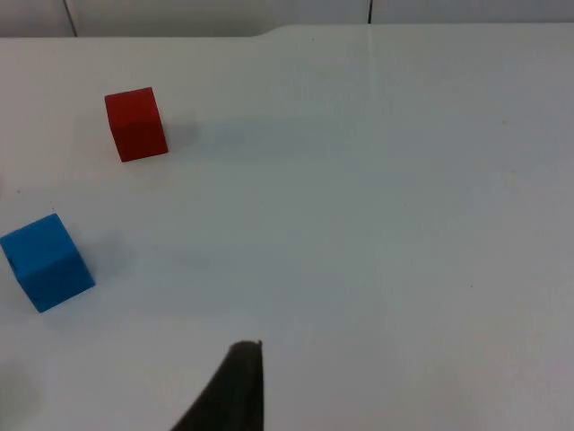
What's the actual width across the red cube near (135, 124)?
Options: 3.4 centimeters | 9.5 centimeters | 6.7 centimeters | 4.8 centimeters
4.8 centimeters
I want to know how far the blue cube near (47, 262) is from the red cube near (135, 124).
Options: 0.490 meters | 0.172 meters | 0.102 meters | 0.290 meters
0.172 meters
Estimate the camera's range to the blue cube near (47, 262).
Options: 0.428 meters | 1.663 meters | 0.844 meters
0.428 meters
